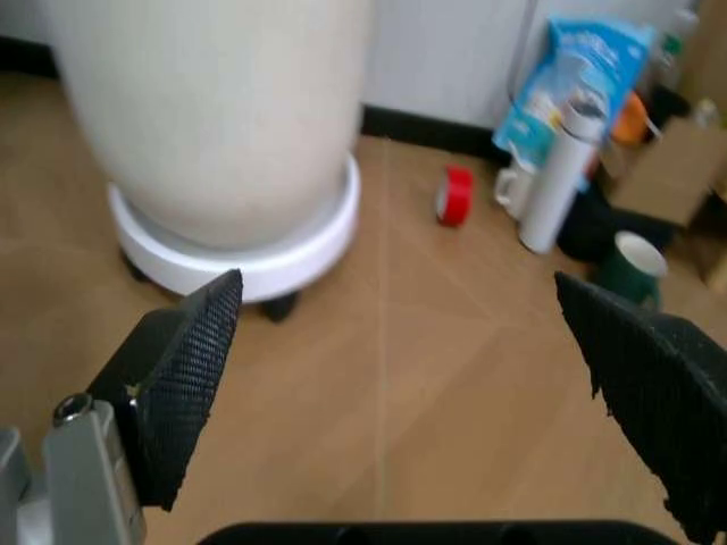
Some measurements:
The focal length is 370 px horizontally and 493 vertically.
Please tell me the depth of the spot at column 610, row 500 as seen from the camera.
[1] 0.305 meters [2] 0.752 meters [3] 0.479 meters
[3] 0.479 meters
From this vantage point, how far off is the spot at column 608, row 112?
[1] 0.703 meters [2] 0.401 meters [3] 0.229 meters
[1] 0.703 meters
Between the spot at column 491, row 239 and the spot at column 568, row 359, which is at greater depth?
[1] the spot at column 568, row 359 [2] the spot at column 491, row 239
[2] the spot at column 491, row 239
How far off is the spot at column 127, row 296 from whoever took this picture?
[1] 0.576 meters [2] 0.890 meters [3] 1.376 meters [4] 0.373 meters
[1] 0.576 meters
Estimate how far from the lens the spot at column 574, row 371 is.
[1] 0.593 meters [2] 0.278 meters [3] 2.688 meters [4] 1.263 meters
[1] 0.593 meters
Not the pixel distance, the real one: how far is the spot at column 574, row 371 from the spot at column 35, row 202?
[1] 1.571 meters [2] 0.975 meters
[2] 0.975 meters
